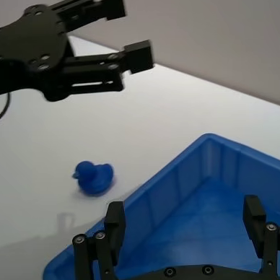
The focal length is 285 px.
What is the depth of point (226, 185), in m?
0.383
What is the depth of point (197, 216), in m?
0.348
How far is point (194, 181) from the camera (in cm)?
37.3
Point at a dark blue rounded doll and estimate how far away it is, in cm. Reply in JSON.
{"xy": [94, 177], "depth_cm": 38.2}
